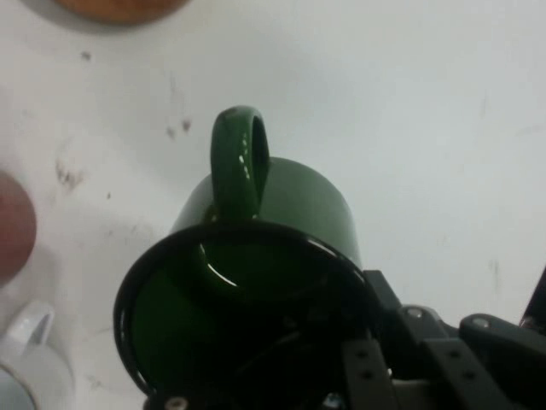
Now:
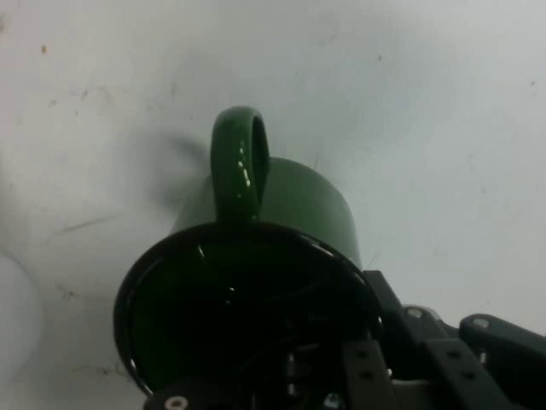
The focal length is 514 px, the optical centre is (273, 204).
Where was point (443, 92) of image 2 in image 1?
[391, 238]
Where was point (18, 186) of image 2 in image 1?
[74, 291]
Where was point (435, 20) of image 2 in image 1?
[384, 190]
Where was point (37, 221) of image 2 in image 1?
[84, 319]
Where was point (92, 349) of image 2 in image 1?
out of view
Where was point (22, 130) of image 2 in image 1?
[86, 248]
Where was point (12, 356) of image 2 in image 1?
out of view
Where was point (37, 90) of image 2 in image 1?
[103, 219]
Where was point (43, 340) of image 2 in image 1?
out of view
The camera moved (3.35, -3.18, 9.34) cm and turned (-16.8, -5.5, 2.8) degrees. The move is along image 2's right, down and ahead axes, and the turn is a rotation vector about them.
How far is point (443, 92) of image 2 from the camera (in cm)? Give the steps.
In image 1: (391, 238)
Lens distortion: small
Corrected for the turn = (391, 238) rotated by (16.8, 5.5, -2.8) degrees = (446, 76)
Shift in y = 76 - 92 = -16 px
Pixels from centre = 76 - 204 = -128 px
Depth = (focal length × move down - pixels from centre × move ahead) / shift = (514 × (-3.18) - (-128) × 9.34) / (-16) = (-1634.52 - (-1195.52)) / (-16) = -439 / (-16) = 27.4 cm
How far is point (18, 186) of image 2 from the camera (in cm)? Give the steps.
In image 1: (74, 291)
Lens distortion: small
Corrected for the turn = (74, 291) rotated by (16.8, 5.5, -2.8) degrees = (131, 147)
Shift in x = 131 - 18 = 113 px
Pixels from centre = 131 - 273 = -142 px
Depth = (focal length × move right - pixels from centre × move ahead) / shift = (514 × 3.35 - (-142) × 9.34) / 113 = (1721.9 - (-1326.28)) / 113 = 3048.18 / 113 = 27.0 cm
